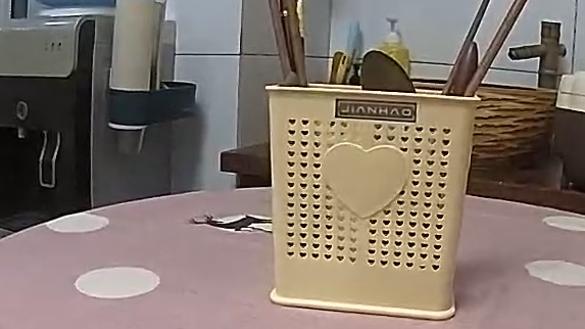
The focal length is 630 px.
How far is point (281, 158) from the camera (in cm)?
42.1
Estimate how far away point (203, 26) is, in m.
1.170
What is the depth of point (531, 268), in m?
0.565
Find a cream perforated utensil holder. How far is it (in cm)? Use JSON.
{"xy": [370, 172], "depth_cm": 41.4}
